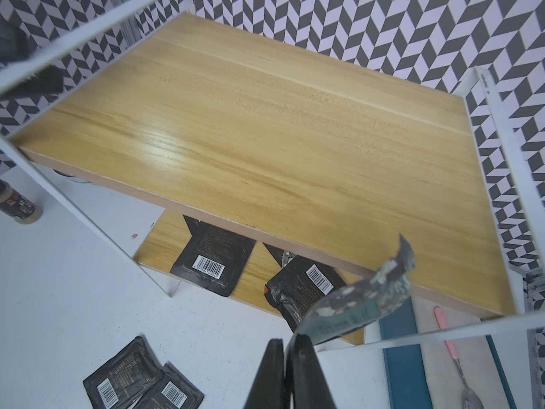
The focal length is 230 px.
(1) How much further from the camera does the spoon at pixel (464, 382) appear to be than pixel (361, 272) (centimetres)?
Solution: 26.1 cm
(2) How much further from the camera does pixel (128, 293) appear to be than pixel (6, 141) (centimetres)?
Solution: 28.1 cm
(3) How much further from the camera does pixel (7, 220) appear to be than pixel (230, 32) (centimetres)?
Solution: 22.5 cm
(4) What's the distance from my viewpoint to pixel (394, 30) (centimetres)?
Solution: 37.5 cm
